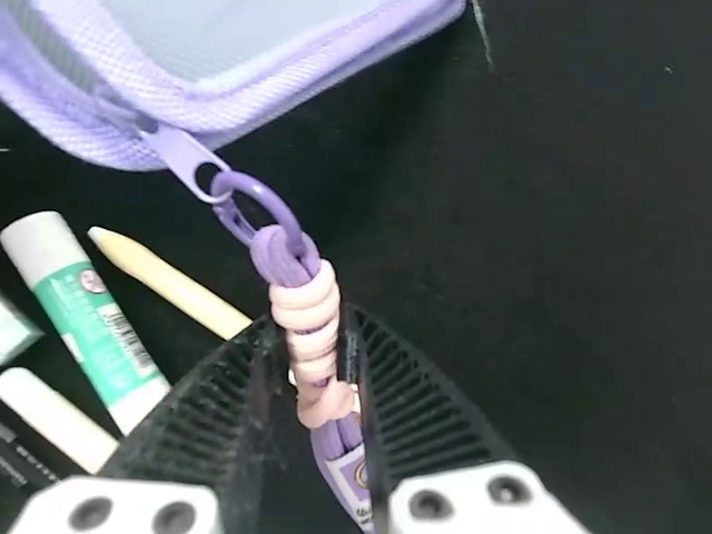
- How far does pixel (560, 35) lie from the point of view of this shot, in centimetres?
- About 25 centimetres.
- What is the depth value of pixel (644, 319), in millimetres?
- About 242 millimetres.
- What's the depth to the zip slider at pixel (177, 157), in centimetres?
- About 14 centimetres.
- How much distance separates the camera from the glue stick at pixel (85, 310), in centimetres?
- About 17 centimetres.
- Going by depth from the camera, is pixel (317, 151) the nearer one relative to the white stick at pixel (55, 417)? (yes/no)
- No.
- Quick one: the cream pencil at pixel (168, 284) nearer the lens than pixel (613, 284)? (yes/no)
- Yes.
